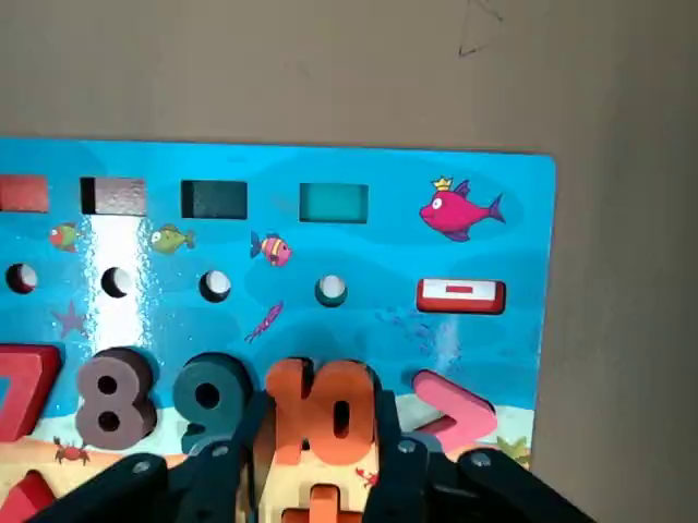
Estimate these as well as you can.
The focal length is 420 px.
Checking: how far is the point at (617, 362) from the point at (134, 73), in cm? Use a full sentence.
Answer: Measured point to point, the point at (617, 362) and the point at (134, 73) are 21.7 cm apart.
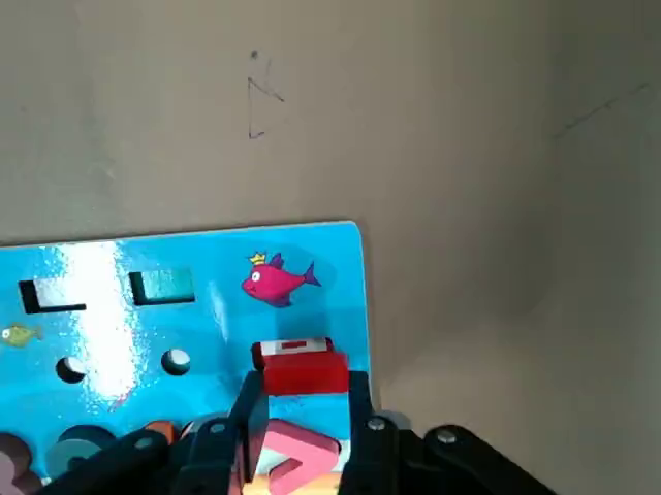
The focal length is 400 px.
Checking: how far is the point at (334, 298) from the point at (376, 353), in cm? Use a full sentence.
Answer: Measured point to point, the point at (334, 298) and the point at (376, 353) are 3.2 cm apart.
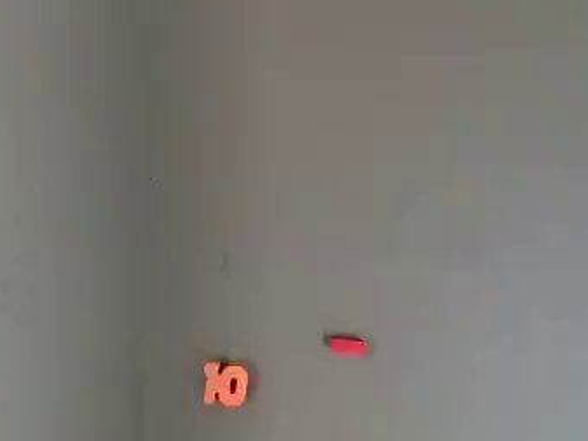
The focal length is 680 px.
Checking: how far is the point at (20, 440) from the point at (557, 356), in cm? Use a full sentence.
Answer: Measured point to point, the point at (20, 440) and the point at (557, 356) are 49.5 cm apart.
